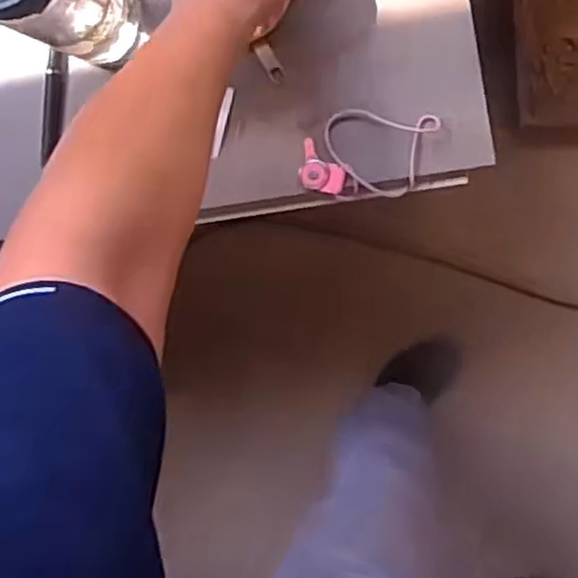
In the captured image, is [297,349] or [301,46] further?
[297,349]

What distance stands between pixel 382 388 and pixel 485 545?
0.32 m

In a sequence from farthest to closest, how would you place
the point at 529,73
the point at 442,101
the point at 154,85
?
the point at 529,73 > the point at 442,101 > the point at 154,85

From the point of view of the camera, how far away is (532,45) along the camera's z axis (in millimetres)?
1231

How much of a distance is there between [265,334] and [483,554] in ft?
1.74

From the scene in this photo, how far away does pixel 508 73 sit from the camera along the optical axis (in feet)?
4.04

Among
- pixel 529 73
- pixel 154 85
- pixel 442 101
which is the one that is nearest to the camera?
pixel 154 85

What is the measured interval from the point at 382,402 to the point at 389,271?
0.744 feet

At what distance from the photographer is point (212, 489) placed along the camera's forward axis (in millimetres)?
1274

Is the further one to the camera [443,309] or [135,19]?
[443,309]

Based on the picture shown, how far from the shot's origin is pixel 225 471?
1282mm

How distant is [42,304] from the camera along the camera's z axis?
1.033 feet

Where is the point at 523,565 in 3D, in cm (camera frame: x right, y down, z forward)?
(41.0, 46.4, 133.9)

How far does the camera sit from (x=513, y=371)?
131.8 centimetres

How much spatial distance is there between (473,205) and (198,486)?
646 mm

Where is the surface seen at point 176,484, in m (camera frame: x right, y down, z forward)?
(-0.169, 0.294, 1.254)

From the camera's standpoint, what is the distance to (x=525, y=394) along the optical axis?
1.32m

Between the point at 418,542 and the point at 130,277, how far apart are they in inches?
42.51

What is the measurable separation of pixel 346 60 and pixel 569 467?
1.01m

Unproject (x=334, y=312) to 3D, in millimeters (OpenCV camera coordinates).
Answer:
(83, 34, 1309)

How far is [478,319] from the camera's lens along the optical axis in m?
1.31

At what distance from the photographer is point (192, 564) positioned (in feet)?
4.12

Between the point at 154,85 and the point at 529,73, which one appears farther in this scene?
the point at 529,73
